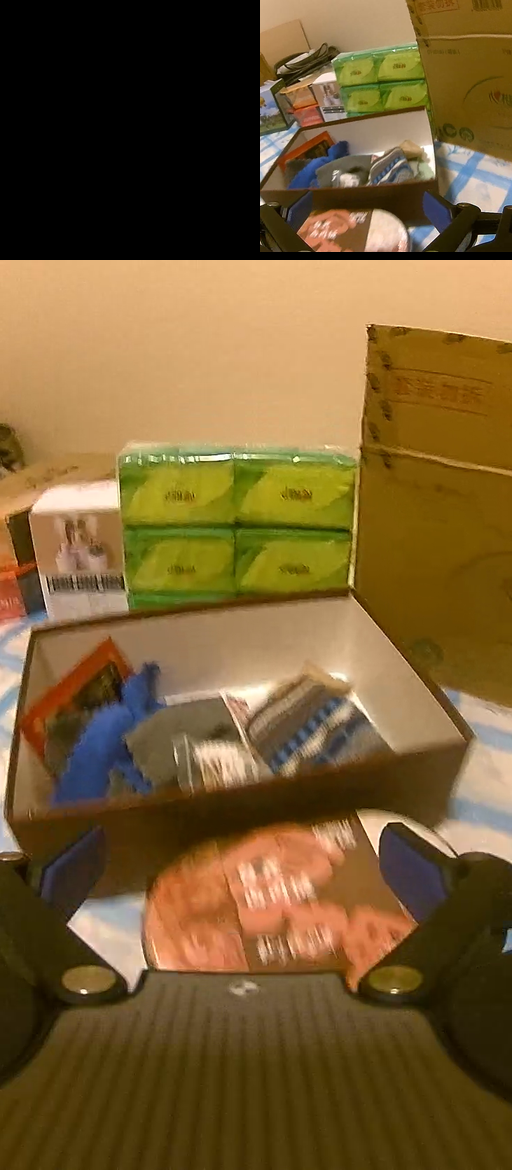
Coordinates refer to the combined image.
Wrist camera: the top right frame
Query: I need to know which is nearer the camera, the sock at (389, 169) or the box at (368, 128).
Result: sock
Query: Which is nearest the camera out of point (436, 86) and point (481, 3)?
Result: point (481, 3)
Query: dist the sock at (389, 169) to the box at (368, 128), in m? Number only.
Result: 0.159
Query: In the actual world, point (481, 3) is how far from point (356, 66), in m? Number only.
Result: 0.366
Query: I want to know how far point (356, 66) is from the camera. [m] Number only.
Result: 0.574
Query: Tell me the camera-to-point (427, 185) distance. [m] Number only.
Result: 0.301
